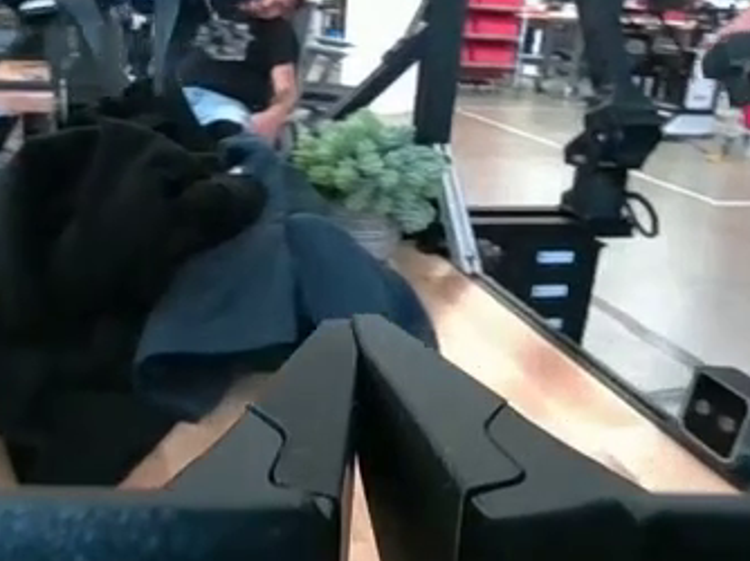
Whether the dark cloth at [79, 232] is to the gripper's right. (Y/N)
N.
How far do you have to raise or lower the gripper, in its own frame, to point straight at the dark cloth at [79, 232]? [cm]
Down by 11.0 centimetres.
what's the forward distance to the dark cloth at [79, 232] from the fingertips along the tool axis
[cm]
Roughly 33.4 centimetres.
